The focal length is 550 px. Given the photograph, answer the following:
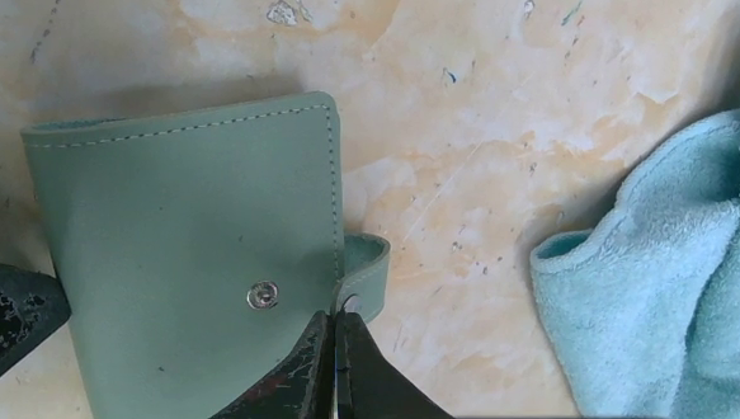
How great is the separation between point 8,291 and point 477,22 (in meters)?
0.148

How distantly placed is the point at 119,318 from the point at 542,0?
16.1 centimetres

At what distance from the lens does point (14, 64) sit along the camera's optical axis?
0.120 m

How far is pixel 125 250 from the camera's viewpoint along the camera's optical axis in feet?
0.426

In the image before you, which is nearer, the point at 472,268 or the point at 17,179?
the point at 17,179

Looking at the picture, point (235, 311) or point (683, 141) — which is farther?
point (683, 141)

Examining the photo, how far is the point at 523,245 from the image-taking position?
221mm

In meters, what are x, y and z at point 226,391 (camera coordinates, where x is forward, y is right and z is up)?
(0.155, -0.042, -0.053)

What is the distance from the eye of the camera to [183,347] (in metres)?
0.145

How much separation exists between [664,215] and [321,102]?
164mm

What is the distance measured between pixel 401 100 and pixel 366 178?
26 millimetres

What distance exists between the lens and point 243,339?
0.495 ft

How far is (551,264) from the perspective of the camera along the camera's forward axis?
0.687 feet

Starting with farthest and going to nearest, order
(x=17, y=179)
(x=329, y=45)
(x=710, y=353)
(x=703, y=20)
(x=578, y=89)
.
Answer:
1. (x=710, y=353)
2. (x=703, y=20)
3. (x=578, y=89)
4. (x=329, y=45)
5. (x=17, y=179)

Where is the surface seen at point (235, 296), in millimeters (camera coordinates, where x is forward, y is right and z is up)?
(146, -36, -23)

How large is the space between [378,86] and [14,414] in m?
0.139

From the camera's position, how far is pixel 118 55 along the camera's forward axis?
13.0 centimetres

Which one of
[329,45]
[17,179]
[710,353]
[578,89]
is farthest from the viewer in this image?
[710,353]

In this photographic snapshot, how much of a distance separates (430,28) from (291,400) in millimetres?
123

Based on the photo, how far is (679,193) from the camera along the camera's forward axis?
0.808 feet

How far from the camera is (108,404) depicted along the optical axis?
146 mm

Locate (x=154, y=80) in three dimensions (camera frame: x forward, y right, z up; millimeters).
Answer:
(136, -53, 32)

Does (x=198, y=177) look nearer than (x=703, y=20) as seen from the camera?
Yes
